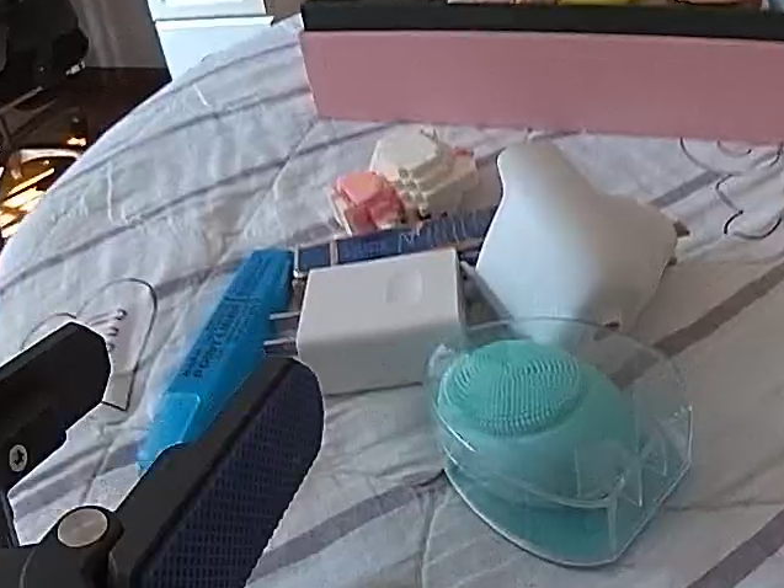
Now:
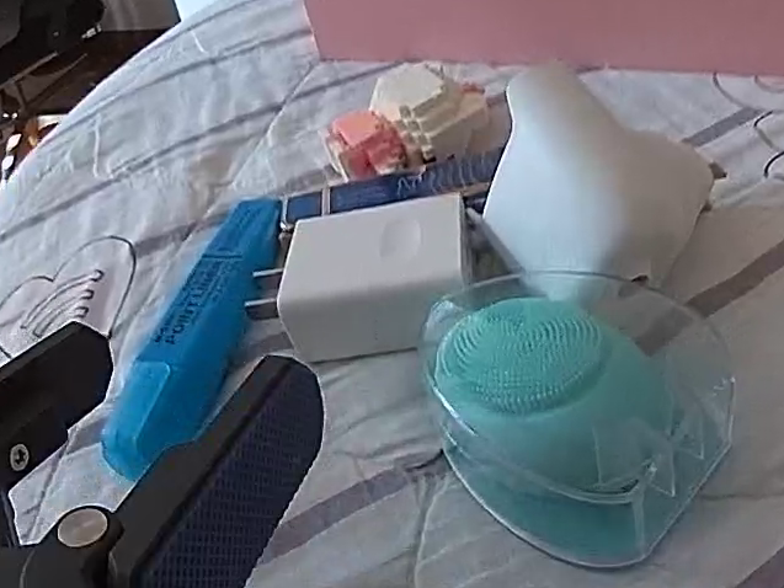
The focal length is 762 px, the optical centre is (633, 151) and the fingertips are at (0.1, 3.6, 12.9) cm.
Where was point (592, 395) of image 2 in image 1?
[572, 421]
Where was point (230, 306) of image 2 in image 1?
[250, 346]
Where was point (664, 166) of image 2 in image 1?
[633, 227]
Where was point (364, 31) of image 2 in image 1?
[361, 94]
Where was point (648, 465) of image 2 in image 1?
[619, 479]
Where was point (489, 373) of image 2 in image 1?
[485, 403]
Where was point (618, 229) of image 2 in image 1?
[594, 282]
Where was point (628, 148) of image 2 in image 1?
[602, 211]
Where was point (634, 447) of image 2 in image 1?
[608, 464]
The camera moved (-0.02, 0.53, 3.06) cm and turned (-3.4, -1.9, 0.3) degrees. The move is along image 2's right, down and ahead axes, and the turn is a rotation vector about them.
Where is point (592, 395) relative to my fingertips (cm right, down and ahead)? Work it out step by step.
Same point in image 1: (572, 421)
Lens distortion: too large to triangulate
Estimated depth ≈ 14.3 cm
Right of the camera = (x - centre x) × depth / focal length = (592 - 633) × 14.3 / 762 = -0.8 cm
Down from the camera = (y - centre y) × depth / focal length = (395 - 151) × 14.3 / 762 = 4.6 cm
Offset = (right, down, depth) - fingertips = (-0.8, 4.6, 14.3) - (0.1, 3.6, 12.9) = (-0.9, 1.0, 1.4) cm
Between the fingers? maybe
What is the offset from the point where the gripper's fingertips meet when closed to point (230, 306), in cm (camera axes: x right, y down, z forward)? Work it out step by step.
Same point in image 1: (250, 346)
Lens distortion: noticeable, but triangulation still works here
With the camera's turn undone = (250, 346) rotated by (3.4, 1.9, -0.3) degrees = (287, 298)
Disparity in x = 287 - 230 = 57 px
Pixels from centre = 287 - 633 = -346 px
Depth = (focal length × move right - pixels from centre × move ahead) / disparity = (762 × (-0.02) - (-346) × 3.06) / 57 = (-15.24 - (-1058.76)) / 57 = 1043.52 / 57 = 18.3 cm
Right of the camera ≈ -11.0 cm
Down from the camera ≈ 4.2 cm
Offset = (right, down, depth) - fingertips = (-11.0, 4.2, 18.3) - (0.1, 3.6, 12.9) = (-11.1, 0.6, 5.4) cm
Between the fingers? no
